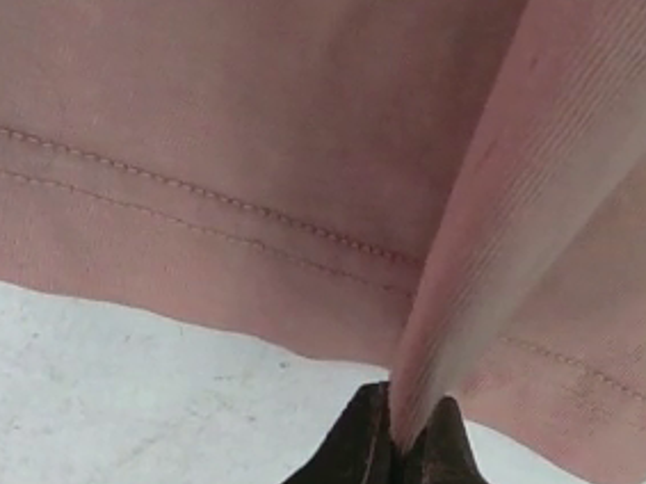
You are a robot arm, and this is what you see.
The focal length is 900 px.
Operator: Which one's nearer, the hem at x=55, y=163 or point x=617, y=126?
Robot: Point x=617, y=126
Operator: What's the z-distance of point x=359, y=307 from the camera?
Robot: 16.7 cm
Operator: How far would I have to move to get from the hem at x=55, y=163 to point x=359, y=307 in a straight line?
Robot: 5.7 cm
